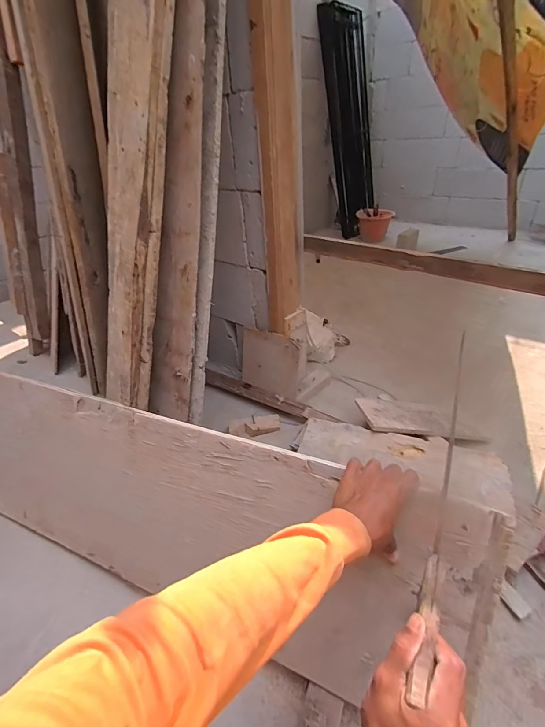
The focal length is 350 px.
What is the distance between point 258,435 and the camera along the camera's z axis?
40.39 inches

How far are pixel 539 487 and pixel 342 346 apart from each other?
78.0 cm

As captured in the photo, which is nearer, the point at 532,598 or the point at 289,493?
the point at 289,493

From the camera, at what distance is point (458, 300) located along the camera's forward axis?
1.658 metres

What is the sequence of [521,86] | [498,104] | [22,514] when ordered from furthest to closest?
[498,104], [521,86], [22,514]

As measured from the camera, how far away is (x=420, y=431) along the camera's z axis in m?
0.887

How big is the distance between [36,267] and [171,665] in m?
1.454

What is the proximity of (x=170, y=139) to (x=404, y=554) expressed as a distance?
79.9cm

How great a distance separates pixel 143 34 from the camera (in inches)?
22.13

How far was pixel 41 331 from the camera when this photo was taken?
1439 millimetres

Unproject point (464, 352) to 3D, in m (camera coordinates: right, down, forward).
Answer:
(0.734, -0.041, 1.345)

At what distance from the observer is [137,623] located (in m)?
0.265

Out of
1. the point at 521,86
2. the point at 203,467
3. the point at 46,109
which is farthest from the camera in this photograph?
the point at 521,86

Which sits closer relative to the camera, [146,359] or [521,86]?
[146,359]

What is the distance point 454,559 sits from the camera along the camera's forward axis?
0.442 m

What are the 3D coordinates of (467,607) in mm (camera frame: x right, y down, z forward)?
(246, 308, 444)

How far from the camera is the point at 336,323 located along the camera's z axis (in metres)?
1.620

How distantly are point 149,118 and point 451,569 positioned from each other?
2.691 feet

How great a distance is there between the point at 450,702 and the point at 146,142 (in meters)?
0.828

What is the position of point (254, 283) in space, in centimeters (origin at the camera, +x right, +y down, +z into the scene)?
(-5.3, -23.7, 103.7)

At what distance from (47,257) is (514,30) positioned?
192.5 centimetres

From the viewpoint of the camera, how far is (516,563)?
26.32 inches

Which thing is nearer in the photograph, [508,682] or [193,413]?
[508,682]
